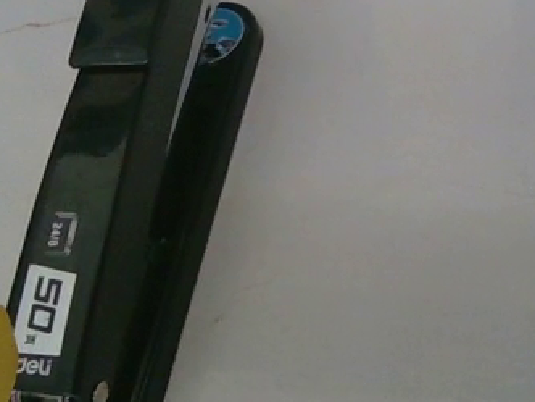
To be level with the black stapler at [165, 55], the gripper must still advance ninety-five millimetres.
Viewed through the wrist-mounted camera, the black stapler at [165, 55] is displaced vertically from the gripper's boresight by seven millimetres up.
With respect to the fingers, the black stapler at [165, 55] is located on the left.
